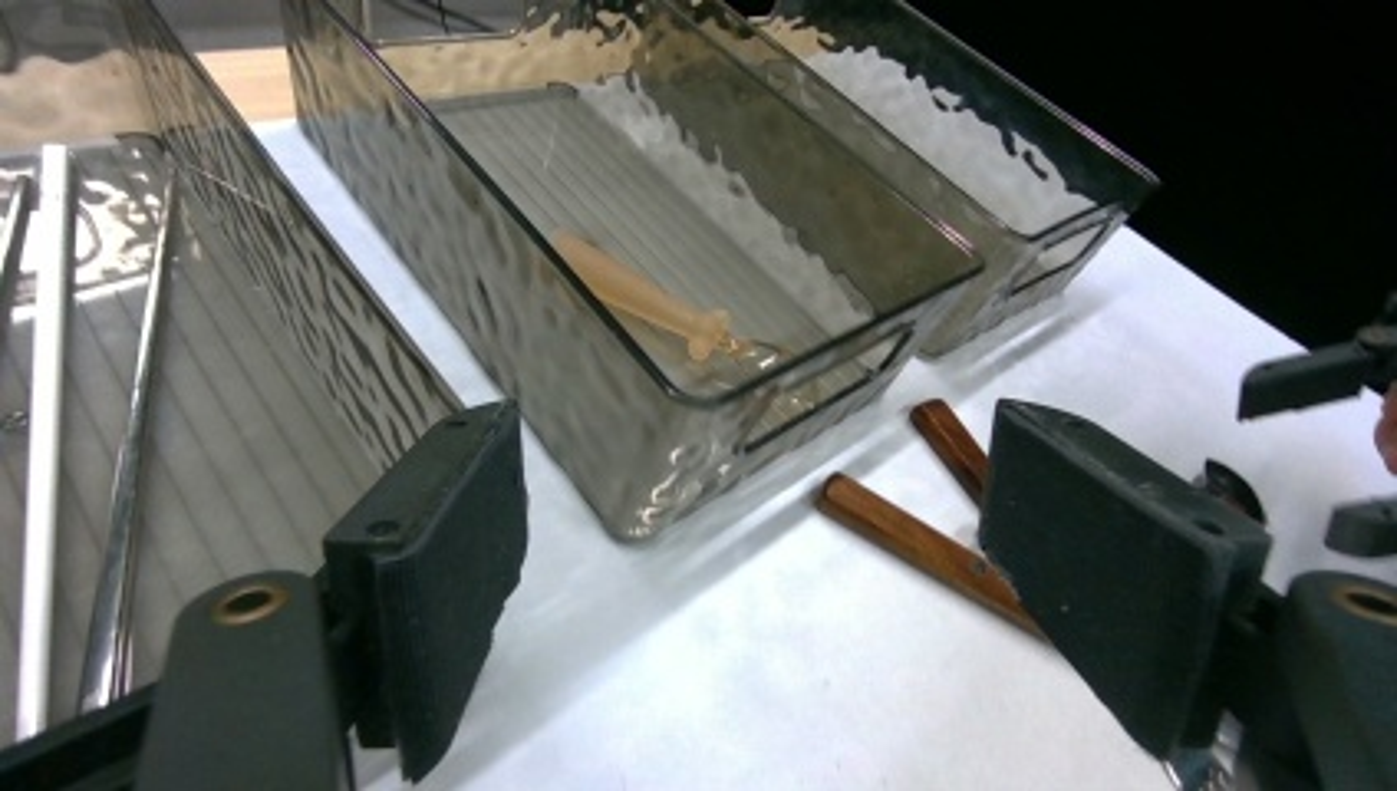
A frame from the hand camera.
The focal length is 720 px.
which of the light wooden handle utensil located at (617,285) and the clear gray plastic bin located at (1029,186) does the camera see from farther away clear gray plastic bin
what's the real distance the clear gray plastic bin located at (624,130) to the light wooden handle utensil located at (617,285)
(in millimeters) 129
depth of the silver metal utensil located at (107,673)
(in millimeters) 166
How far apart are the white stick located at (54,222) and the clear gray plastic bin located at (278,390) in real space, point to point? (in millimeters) 103
